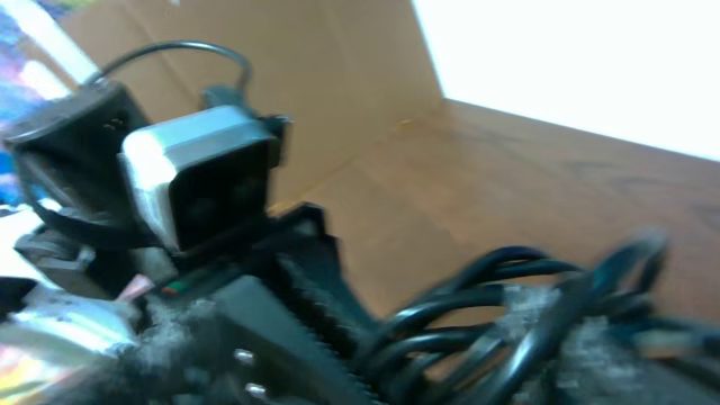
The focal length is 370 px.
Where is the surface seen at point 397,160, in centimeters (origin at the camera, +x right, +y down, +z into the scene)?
(10.7, -10.5, 95.5)

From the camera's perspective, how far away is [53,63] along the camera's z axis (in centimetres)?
72.6

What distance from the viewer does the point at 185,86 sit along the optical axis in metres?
0.828

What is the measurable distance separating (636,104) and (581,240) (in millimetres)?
262

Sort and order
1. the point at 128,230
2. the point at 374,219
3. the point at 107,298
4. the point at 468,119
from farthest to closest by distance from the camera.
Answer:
1. the point at 468,119
2. the point at 374,219
3. the point at 107,298
4. the point at 128,230

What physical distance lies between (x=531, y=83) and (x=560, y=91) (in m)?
0.072

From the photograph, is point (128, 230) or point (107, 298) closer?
point (128, 230)

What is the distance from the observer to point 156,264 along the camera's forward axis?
0.192m

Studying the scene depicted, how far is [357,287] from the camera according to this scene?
0.674 m

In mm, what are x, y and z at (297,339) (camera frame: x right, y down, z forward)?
(-21, 49, 128)

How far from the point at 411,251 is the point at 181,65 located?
64.5 cm

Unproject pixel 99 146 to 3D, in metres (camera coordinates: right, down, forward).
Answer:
(-0.118, -0.025, 0.167)

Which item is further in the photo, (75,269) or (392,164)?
(392,164)

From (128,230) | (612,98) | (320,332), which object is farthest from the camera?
(612,98)

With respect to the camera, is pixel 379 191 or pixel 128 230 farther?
pixel 379 191

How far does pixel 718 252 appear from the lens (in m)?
0.444

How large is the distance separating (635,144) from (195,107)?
0.903 meters

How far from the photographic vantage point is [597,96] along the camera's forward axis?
2.146ft

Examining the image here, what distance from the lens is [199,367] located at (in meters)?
0.078

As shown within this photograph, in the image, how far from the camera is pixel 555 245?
55.4 centimetres

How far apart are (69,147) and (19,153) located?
0.021m

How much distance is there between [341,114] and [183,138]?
3.029 ft

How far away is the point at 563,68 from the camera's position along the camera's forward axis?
682 millimetres
